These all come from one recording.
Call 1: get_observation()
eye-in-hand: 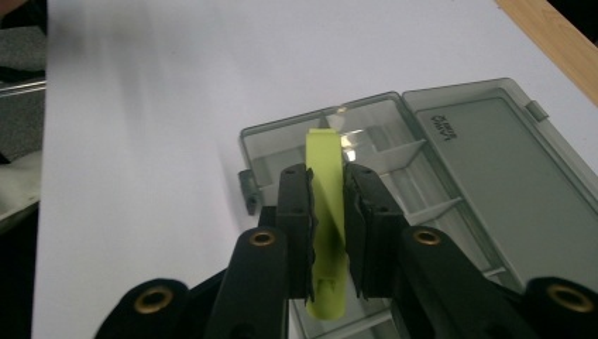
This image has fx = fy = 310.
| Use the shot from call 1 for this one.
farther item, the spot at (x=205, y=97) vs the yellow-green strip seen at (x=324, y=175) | the spot at (x=205, y=97) |
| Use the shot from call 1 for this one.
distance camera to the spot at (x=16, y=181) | 311 millimeters |
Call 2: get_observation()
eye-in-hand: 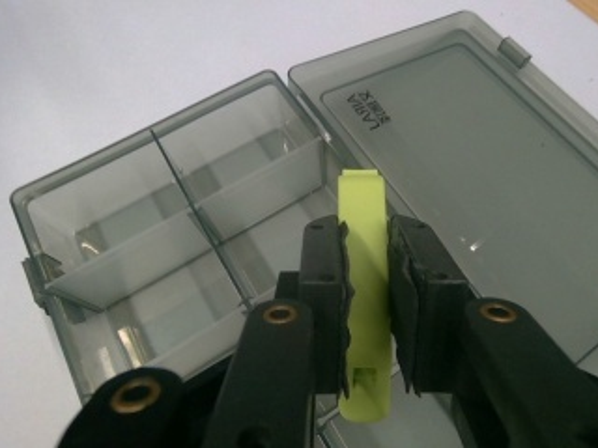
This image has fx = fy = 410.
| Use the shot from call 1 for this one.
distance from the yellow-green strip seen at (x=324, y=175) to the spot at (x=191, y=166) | 189 millimeters |
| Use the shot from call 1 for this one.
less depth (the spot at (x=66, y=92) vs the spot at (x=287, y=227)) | the spot at (x=287, y=227) |
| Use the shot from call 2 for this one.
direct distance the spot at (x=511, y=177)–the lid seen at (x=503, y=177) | 4 millimeters |
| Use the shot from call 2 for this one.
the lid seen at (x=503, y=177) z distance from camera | 206 millimeters |
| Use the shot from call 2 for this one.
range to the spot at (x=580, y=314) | 174 millimeters |
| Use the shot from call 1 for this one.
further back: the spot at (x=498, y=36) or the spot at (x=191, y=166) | the spot at (x=498, y=36) |
